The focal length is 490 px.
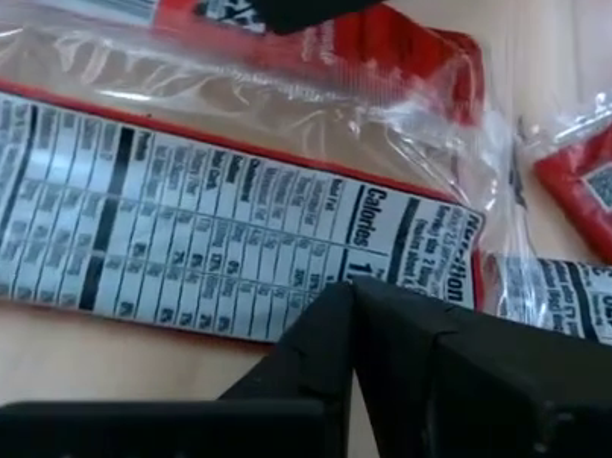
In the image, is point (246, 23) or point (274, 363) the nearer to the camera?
point (274, 363)

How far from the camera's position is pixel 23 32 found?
0.341ft

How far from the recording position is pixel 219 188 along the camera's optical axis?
10.1 cm

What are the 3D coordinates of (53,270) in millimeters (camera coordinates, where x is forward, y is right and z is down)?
(93, -48, 8)

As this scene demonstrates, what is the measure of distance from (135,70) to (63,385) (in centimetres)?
6.8

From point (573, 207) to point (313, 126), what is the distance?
0.080 m

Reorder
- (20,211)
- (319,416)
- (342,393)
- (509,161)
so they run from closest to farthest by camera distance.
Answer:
(319,416), (342,393), (20,211), (509,161)

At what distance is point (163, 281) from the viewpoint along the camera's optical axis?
0.098 metres

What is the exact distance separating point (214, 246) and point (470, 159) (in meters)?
0.073

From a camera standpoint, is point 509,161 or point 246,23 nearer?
point 246,23

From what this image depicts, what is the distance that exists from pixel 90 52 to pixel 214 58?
0.027 meters

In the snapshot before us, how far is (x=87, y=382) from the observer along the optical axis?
0.095m

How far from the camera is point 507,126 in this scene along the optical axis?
145 millimetres

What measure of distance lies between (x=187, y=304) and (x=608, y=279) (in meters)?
0.107

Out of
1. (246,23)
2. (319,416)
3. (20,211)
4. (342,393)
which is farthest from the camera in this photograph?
(246,23)

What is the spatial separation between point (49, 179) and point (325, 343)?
0.201ft

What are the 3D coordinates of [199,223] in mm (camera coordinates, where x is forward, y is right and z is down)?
(100, -22, -1)

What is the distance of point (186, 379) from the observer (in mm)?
100

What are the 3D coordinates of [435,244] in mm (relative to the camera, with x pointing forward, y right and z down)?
(114, 30, 4)

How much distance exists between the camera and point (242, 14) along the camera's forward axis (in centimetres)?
11.6

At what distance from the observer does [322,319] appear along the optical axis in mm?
83

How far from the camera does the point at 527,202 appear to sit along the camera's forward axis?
0.461 feet

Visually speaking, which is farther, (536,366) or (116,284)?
(116,284)
